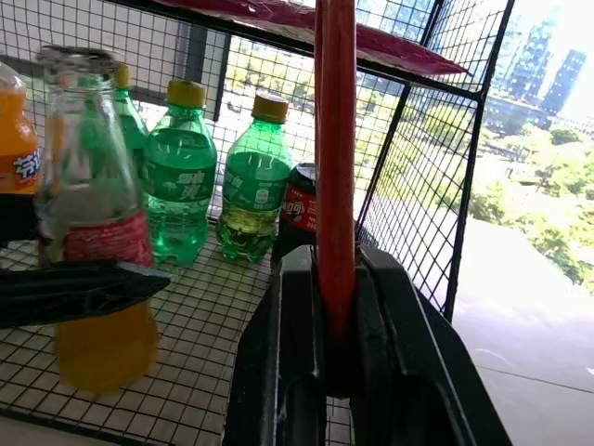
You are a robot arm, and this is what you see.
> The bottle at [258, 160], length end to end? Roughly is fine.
16 cm
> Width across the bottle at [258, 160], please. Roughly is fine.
6 cm
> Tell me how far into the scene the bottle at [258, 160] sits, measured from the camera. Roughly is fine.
32 cm
